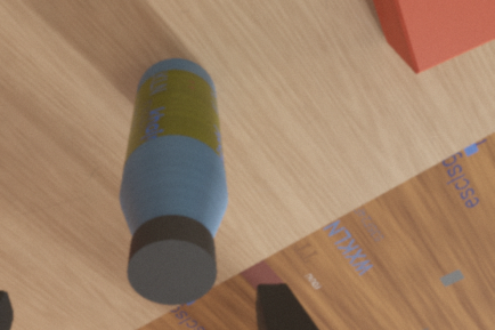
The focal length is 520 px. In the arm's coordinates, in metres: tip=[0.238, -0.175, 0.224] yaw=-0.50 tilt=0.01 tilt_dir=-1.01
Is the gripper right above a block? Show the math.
Block: at (433, 8)
Spot straight below the gripper: (161, 34)
Error right in the image: about 0.117 m
Error up in the image: about 0.024 m
Image right, in the arm's axes = (cos(yaw), sin(yaw)) = (cos(-0.50), sin(-0.50)) = (0.878, -0.479)
Image up, in the arm's axes = (-sin(yaw), cos(yaw)) = (0.479, 0.878)
Move = error right * image right + error up * image up = 0.117 * (0.878, -0.479) + 0.024 * (0.479, 0.878) = (0.114, -0.035) m
Goal = tip + move = (0.238, -0.175) + (0.114, -0.035) = (0.352, -0.210) m
Length of the move = sqrt(0.114^2 + (-0.035)^2) = 0.119 m
Lined up (within 0.02 m)? 0.119 >= 0.02, so no
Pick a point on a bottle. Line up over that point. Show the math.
Bottle: at (173, 184)
Spot straight below the gripper: (161, 34)
Error right in the image: about 0.007 m
Error up in the image: about -0.018 m
Image right, in the arm's axes = (cos(yaw), sin(yaw)) = (cos(-0.50), sin(-0.50)) = (0.878, -0.479)
Image up, in the arm's axes = (-sin(yaw), cos(yaw)) = (0.479, 0.878)
Move = error right * image right + error up * image up = 0.007 * (0.878, -0.479) + (-0.018) * (0.479, 0.878) = (-0.002, -0.019) m
Goal = tip + move = (0.238, -0.175) + (-0.002, -0.019) = (0.236, -0.194) m
Length of the move = sqrt((-0.002)^2 + (-0.019)^2) = 0.019 m
Already lined up (within 0.02 m)? 0.019 < 0.02, so yes
